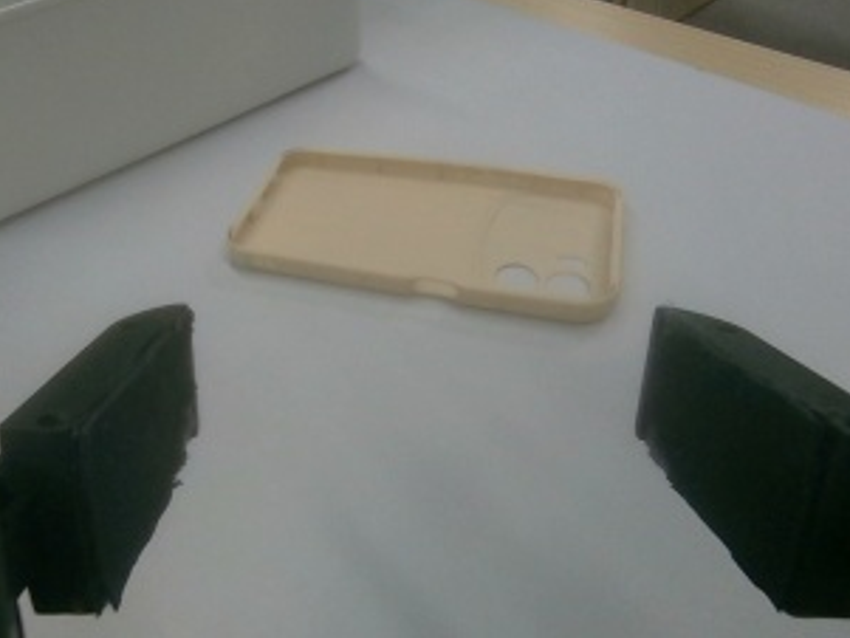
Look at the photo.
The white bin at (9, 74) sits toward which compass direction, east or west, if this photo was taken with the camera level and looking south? east
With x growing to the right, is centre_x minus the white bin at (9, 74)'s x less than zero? no
